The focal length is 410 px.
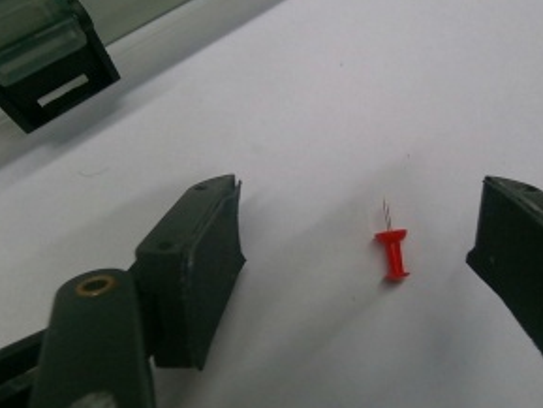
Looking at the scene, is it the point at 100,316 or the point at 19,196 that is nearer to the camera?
the point at 100,316

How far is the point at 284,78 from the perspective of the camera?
0.126m

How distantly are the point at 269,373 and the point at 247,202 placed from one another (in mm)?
45

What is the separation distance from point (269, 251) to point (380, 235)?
0.031m

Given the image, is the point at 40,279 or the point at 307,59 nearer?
the point at 40,279

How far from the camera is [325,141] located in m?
0.122

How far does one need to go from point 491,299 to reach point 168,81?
0.375ft

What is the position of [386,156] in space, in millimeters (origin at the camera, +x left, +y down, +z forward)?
(-35, -14, 122)

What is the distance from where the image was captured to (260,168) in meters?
0.117

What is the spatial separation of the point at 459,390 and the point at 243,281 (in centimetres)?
6.6

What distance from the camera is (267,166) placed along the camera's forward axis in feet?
0.386

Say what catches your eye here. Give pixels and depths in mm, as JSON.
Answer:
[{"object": "red pushpin", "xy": [393, 252], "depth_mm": 110}]

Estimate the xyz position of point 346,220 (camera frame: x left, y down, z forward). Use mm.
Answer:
(-22, 5, 116)

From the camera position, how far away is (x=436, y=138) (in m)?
0.126

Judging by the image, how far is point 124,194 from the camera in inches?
4.38

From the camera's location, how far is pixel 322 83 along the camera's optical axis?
0.416 feet

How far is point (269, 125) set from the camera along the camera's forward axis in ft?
0.397

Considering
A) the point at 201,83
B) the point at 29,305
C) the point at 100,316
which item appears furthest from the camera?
the point at 201,83
